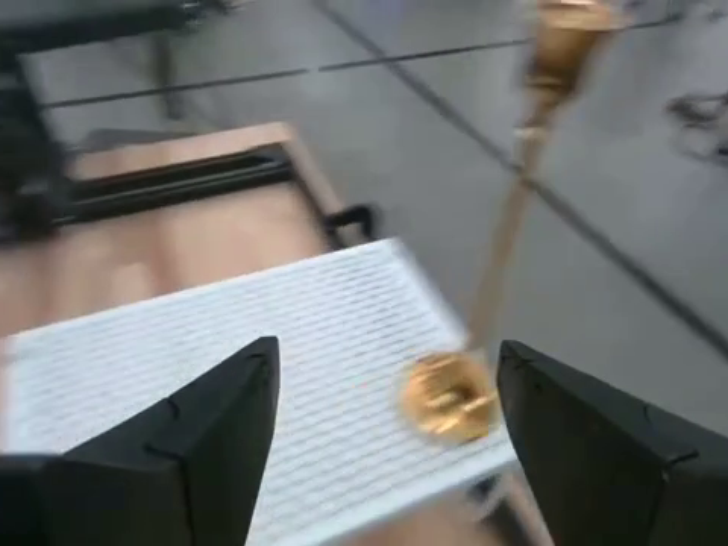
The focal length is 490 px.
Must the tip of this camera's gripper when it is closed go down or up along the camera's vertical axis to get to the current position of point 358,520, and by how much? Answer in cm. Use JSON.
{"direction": "down", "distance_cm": 12.2}

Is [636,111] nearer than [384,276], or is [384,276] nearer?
[384,276]

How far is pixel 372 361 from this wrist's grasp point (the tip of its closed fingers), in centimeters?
25.2

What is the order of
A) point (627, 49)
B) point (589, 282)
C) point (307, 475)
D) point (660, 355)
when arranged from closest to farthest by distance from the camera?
1. point (307, 475)
2. point (660, 355)
3. point (589, 282)
4. point (627, 49)

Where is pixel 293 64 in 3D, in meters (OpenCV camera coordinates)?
(-0.463, -1.360, 3.190)

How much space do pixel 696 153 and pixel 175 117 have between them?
2.654m

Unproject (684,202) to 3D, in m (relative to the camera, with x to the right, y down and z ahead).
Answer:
(1.511, -0.332, 2.363)

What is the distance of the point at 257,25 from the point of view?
364.9 cm

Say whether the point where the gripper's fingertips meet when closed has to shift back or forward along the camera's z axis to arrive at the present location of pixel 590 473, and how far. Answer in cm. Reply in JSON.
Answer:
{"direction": "back", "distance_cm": 3.7}

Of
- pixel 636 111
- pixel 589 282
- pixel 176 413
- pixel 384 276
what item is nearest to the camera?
pixel 176 413

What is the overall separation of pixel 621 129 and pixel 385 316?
2.951 metres

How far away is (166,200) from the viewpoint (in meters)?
0.685

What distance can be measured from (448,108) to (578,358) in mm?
1753

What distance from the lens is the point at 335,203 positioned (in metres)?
0.694

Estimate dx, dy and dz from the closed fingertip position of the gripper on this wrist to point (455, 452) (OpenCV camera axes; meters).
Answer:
(0.051, 0.094, 0.201)

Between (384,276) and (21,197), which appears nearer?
(384,276)

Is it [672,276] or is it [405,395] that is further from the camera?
[672,276]

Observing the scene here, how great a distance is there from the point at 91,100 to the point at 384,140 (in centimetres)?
170.0

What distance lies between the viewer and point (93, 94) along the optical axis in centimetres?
280.5

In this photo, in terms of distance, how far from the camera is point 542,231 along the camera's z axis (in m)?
2.138

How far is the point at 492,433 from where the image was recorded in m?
0.320

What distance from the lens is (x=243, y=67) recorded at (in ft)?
10.250

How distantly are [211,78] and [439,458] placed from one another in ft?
10.371

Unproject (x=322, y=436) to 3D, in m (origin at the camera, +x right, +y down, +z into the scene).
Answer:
(-0.027, 0.105, 0.313)

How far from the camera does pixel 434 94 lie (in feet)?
9.785

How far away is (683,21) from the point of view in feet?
13.527

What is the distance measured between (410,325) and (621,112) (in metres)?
3.132
